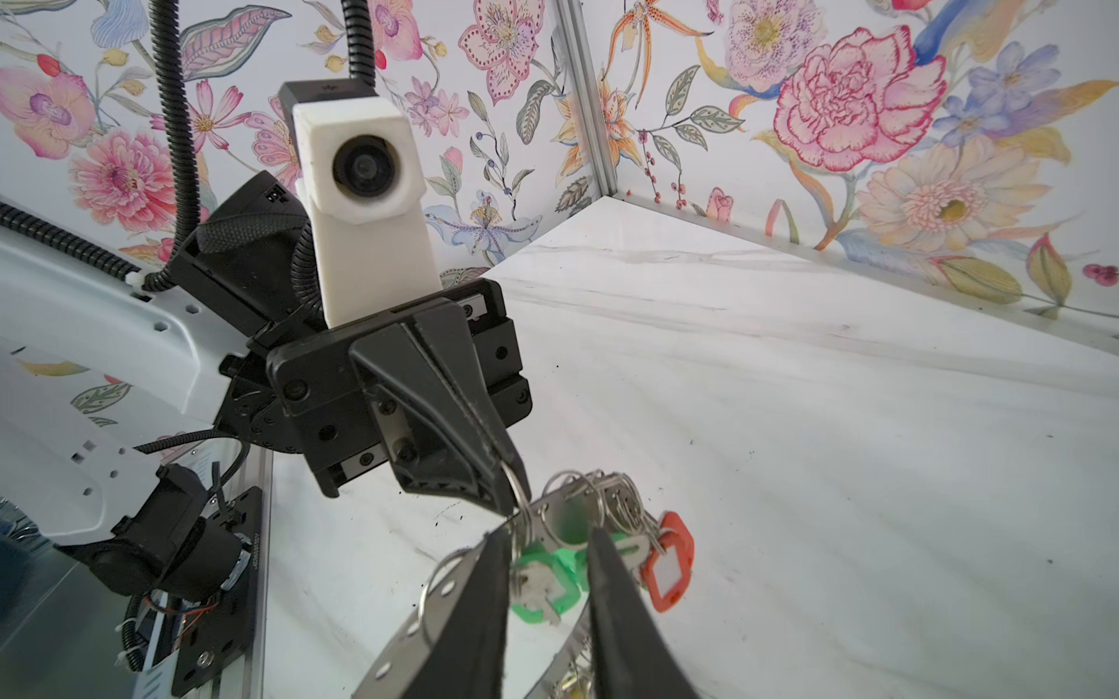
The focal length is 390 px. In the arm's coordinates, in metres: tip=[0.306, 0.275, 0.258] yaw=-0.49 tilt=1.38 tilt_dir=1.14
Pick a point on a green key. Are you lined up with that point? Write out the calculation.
Green key: pixel (539, 590)
Going straight down, the gripper lands at: (559, 582)
Error right in the picture ≈ -0.006 m
Error up in the picture ≈ 0.000 m
Picture right, in the arm's axes = (cos(yaw), sin(yaw)) = (cos(-0.49), sin(-0.49)) = (0.882, -0.471)
Picture up, in the arm's axes = (-sin(yaw), cos(yaw)) = (0.471, 0.882)
Move = error right × picture right + error up × picture up = -0.006 × (0.882, -0.471) + 0.000 × (0.471, 0.882) = (-0.005, 0.003) m
Target = tip + move = (0.306, 0.275) + (-0.005, 0.003) = (0.301, 0.278) m
Length of the move = √((-0.005)² + 0.003²) = 0.006 m
Lined up (within 0.02 m)? 0.006 < 0.02, so yes
